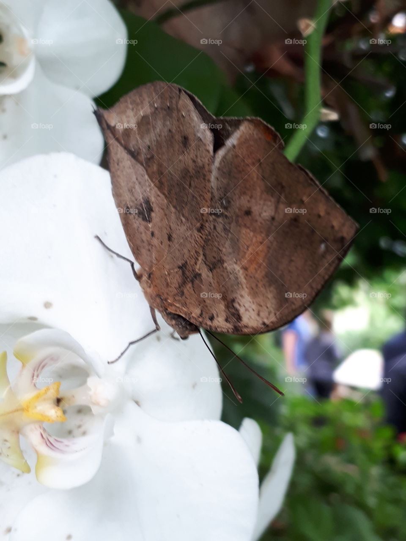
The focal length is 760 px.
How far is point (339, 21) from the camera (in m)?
0.233
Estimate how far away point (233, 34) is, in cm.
22.2
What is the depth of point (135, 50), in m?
0.195
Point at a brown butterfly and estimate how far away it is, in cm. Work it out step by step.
Position in the image: (217, 214)
Endpoints: (119, 101), (301, 311)
Apparent span = sqrt((301 - 119)^2 + (311 - 101)^2) = 278 px
Actual span: about 5.8 cm
Distance = focal length * actual span / apparent span = 760 * 5.8 / 278 = 15.9 cm
